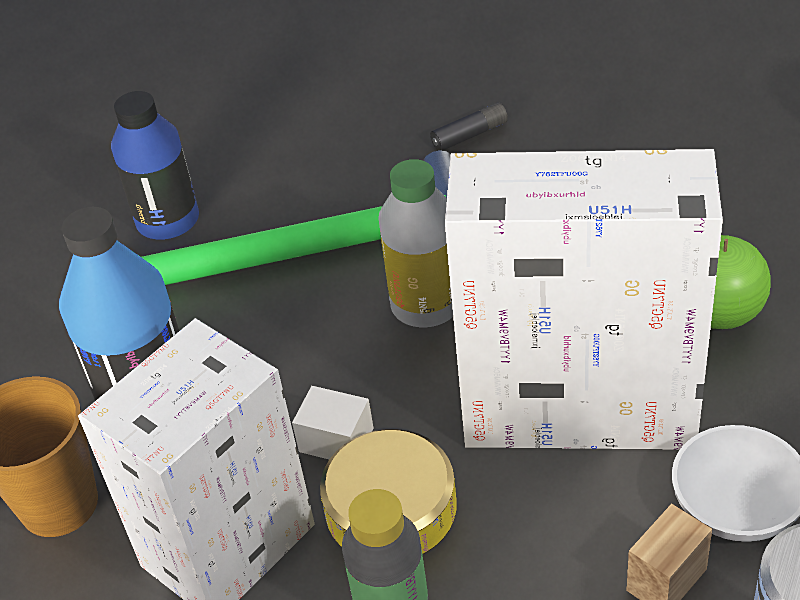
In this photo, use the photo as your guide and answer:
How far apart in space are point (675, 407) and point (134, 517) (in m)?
0.34

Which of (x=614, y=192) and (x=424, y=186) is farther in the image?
(x=424, y=186)

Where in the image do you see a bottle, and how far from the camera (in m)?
(416, 246), 0.919 m

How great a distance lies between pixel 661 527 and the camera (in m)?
0.79

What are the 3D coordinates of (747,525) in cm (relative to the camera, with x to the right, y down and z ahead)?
(21.6, 14.0, 83.2)

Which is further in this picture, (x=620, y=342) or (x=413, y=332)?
(x=413, y=332)

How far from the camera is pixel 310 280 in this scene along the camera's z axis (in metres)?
1.02

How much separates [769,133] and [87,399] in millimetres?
579

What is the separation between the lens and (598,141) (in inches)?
43.47

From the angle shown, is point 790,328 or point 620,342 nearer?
point 620,342

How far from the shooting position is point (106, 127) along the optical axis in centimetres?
117.7

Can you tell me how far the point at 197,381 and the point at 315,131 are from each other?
1.438 ft

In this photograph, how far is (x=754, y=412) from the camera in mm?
897

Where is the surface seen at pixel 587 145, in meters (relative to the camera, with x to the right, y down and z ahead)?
(0.154, -0.127, 1.102)

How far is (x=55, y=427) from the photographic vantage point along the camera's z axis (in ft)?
2.90

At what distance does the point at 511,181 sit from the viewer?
768mm

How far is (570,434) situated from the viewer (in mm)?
879

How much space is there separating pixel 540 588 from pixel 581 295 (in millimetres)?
183
